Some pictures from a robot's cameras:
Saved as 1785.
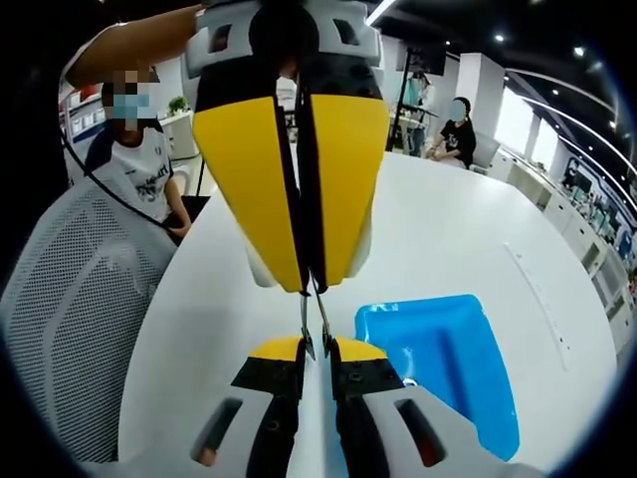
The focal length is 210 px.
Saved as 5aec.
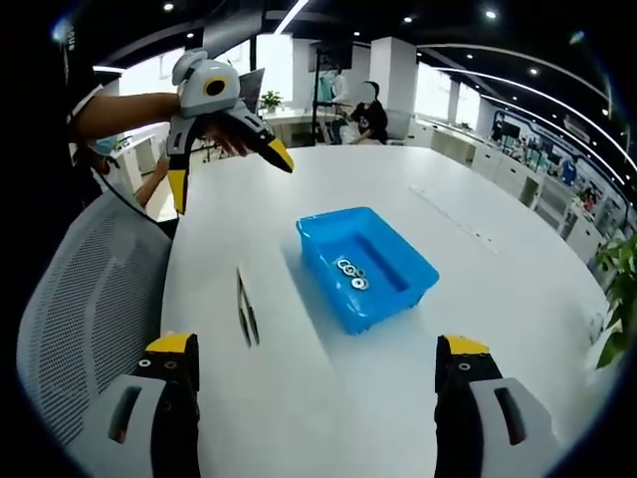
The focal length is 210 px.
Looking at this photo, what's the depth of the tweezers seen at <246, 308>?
~9.2 inches
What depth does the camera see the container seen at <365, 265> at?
~11.6 inches
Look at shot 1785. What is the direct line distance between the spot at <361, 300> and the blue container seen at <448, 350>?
~4.2 inches
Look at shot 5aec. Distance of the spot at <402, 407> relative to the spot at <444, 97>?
~219.8 inches
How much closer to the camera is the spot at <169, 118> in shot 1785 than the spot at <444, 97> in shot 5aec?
47.8 inches
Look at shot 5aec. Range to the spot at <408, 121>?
~78.4 inches
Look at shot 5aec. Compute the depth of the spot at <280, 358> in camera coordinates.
~7.5 inches
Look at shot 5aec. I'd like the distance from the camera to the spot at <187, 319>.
~8.3 inches
